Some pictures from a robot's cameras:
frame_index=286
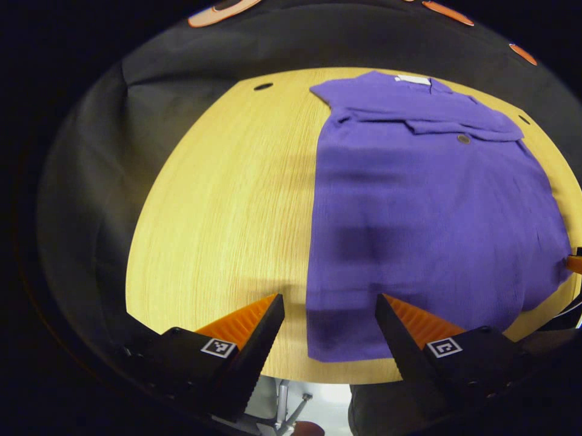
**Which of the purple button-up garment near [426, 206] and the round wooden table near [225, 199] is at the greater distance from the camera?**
Probably the round wooden table.

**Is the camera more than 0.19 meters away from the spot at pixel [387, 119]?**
Yes

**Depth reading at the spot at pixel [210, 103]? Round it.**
0.62 meters.

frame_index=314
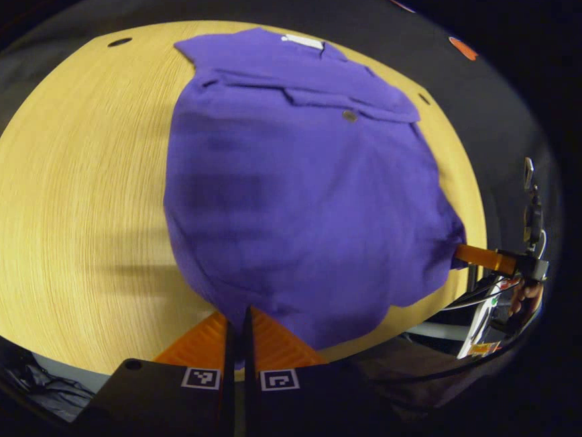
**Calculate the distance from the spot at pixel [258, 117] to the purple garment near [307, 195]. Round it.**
roughly 0.11 meters

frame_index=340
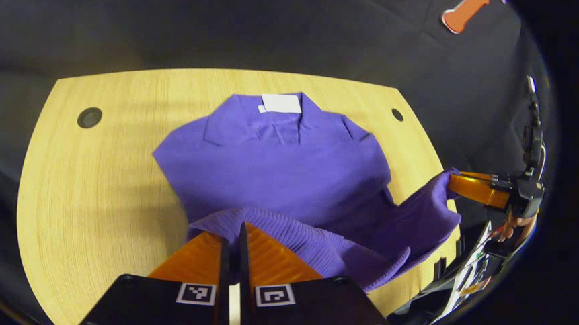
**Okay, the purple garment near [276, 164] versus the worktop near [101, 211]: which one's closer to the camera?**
The worktop, it seems.

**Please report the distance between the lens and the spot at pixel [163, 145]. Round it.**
It's roughly 0.32 meters from the lens.

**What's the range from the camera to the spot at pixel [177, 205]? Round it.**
Roughly 0.29 meters from the viewpoint.

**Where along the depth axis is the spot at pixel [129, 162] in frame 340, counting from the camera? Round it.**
Roughly 0.28 meters from the viewpoint.

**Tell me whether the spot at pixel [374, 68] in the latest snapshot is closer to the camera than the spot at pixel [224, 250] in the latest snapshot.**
No

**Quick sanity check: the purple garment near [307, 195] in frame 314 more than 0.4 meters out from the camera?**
No

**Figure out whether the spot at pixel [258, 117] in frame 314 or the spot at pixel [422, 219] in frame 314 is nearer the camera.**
The nearer one is the spot at pixel [258, 117] in frame 314.

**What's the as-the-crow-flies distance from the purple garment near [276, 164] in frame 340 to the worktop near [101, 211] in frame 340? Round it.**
It comes to 0.31 meters.

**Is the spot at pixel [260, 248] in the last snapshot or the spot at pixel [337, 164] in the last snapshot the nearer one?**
the spot at pixel [260, 248] in the last snapshot

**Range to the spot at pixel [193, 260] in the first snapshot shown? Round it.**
The camera is 0.23 meters from the spot at pixel [193, 260] in the first snapshot shown.

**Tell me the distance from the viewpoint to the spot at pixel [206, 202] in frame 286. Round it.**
That's 0.26 meters.

